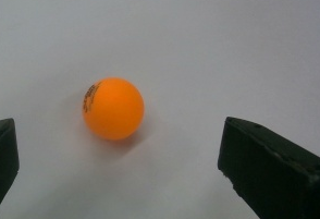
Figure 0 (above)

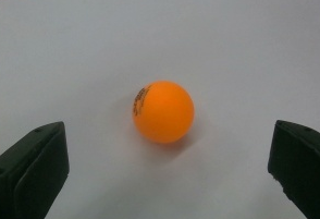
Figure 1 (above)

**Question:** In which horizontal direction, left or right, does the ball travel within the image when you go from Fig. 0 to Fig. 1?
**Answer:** right

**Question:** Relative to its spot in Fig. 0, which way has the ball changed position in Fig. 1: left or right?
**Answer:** right

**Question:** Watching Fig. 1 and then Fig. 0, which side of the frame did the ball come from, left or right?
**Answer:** right

